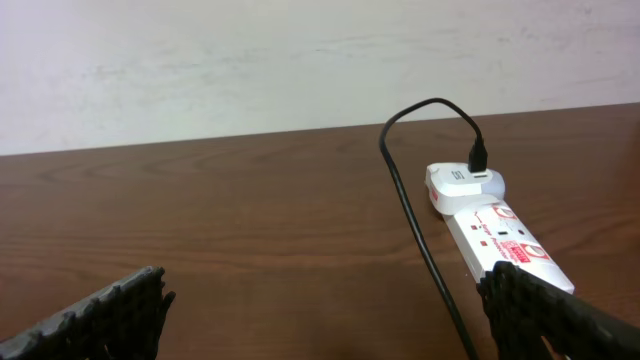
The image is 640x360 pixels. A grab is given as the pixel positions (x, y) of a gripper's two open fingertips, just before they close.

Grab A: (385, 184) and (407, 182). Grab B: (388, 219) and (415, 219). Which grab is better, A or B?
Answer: A

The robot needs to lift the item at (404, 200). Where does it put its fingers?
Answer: [[383, 177], [405, 176]]

